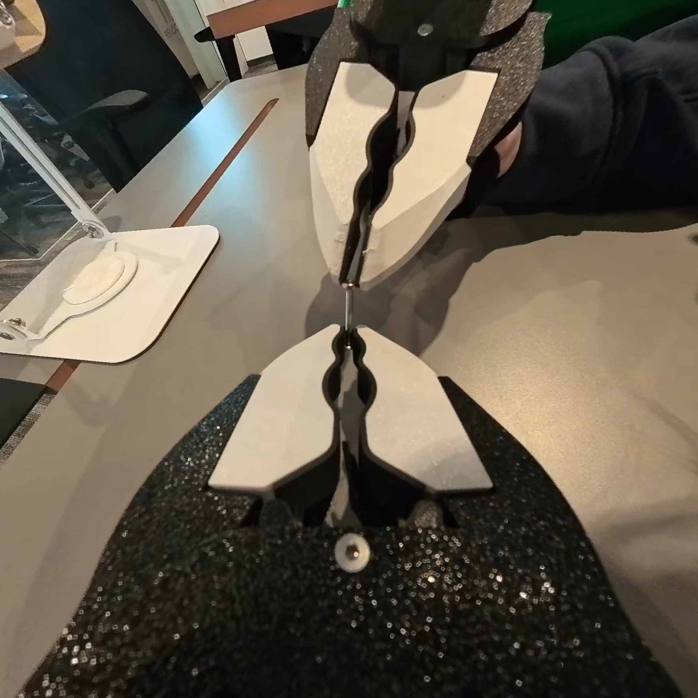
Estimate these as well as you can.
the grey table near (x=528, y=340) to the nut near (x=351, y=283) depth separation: 5.3 cm.
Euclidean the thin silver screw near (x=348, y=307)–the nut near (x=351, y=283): 1.7 cm.
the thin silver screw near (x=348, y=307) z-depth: 13.1 cm.
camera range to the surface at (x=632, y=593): 10.8 cm.
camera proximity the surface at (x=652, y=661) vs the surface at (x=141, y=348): The surface at (x=652, y=661).
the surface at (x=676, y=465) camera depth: 12.4 cm.
